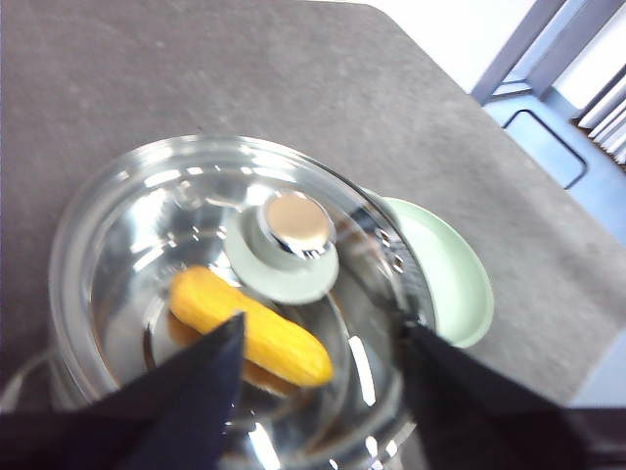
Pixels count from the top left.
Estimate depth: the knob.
9.6 inches or so.
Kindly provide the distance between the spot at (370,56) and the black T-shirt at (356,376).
The camera can't see the black T-shirt from here.
